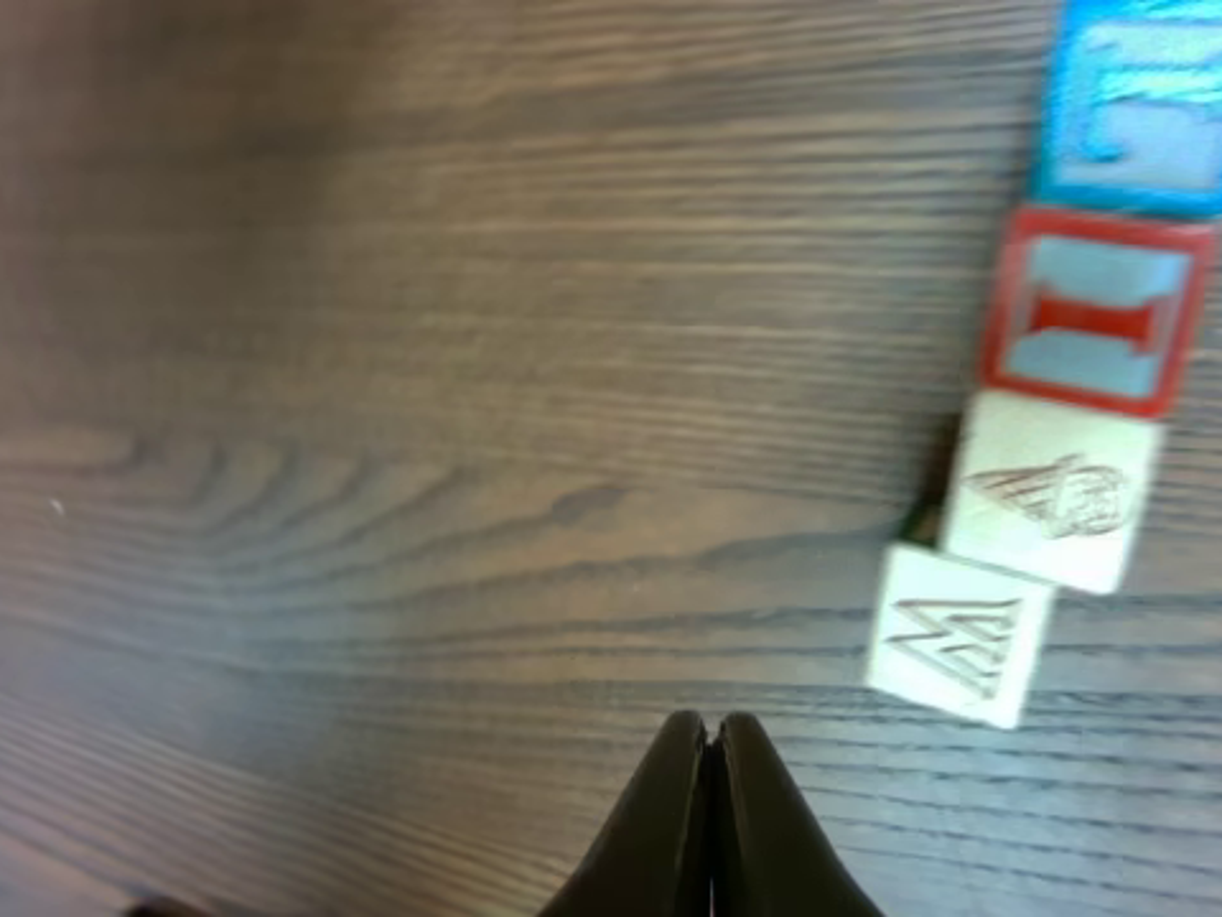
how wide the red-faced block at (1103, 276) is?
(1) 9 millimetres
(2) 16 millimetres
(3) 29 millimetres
3
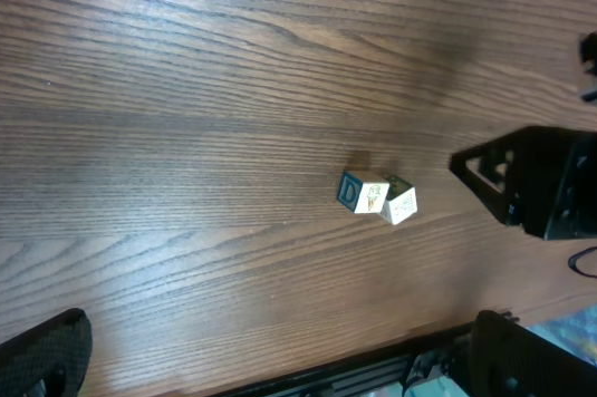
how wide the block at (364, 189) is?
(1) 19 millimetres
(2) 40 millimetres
2
